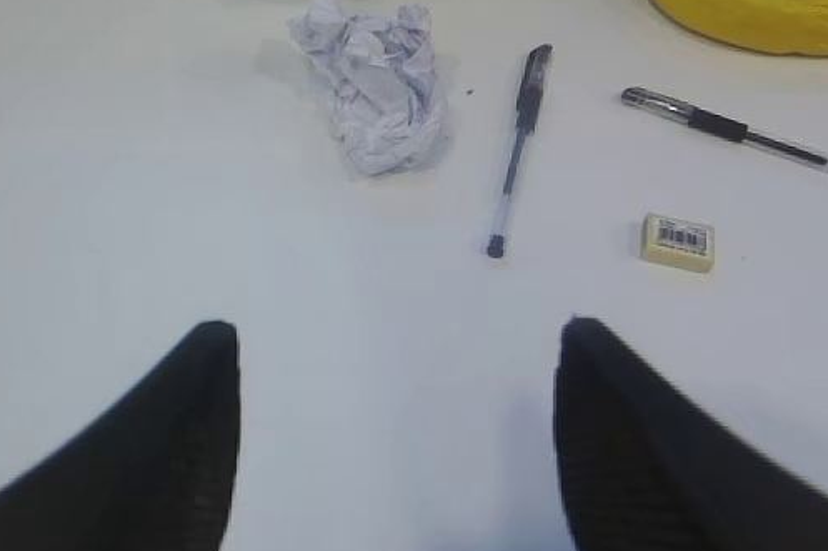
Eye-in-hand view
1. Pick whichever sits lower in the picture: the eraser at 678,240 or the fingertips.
In the picture, the fingertips appear lower than the eraser at 678,240.
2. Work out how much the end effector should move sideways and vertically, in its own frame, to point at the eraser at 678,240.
Shift 13.9 centimetres right and 10.5 centimetres down.
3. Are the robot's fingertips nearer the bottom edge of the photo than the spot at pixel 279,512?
No.
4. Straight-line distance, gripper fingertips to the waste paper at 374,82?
The waste paper at 374,82 is 30.8 centimetres away.
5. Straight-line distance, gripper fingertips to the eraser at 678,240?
The eraser at 678,240 is 31.1 centimetres away.
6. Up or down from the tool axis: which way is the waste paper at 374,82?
Move down.
